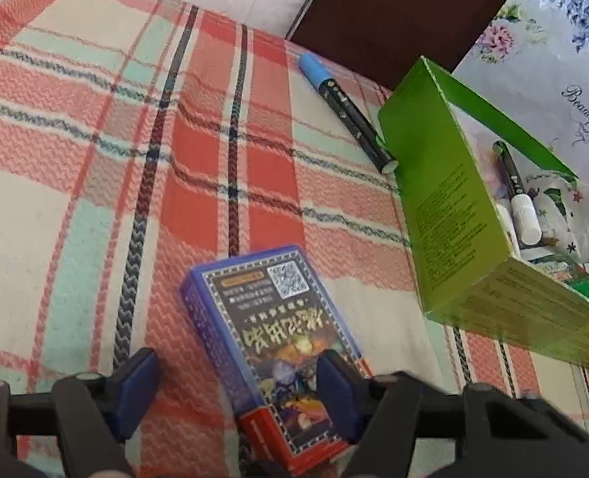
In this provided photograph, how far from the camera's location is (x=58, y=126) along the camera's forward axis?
0.188 metres

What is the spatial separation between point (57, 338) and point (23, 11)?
0.785 feet

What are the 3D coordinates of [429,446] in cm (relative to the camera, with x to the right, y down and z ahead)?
(6.7, 9.7, 18.2)

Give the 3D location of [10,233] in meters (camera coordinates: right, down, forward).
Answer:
(-0.112, -0.003, 0.146)

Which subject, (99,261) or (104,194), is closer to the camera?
(99,261)

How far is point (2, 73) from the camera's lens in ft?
0.616

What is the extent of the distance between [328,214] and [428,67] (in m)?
0.164

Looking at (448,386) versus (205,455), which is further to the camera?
(448,386)

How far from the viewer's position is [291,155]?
27.0 centimetres

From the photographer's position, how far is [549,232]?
293mm

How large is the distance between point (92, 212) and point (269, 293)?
0.276 feet

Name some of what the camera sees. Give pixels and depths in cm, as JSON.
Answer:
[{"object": "green box", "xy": [452, 208], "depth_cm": 24.8}, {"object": "card box", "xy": [273, 343], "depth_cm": 16.6}, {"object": "floral sheet", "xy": [578, 58], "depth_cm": 41.0}]

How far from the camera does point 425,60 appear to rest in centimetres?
32.2

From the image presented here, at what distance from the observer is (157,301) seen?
0.166m

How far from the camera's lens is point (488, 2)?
14.42 inches

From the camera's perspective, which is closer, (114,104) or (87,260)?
(87,260)

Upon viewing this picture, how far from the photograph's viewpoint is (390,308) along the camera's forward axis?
23.2 centimetres
